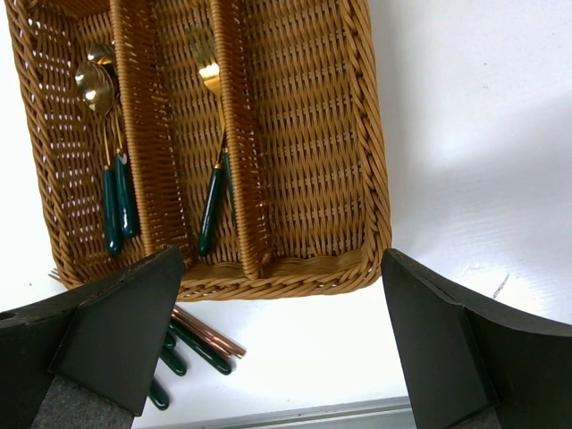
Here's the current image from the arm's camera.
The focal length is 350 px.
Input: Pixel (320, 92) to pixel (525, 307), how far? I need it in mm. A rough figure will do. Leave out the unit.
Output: 235
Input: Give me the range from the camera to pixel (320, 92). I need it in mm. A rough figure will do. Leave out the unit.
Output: 284
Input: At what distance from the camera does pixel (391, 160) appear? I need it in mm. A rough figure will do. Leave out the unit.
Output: 284
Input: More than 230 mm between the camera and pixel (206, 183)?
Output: yes
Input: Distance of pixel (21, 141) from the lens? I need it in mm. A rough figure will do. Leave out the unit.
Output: 382
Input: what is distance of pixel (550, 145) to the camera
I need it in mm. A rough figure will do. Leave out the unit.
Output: 254
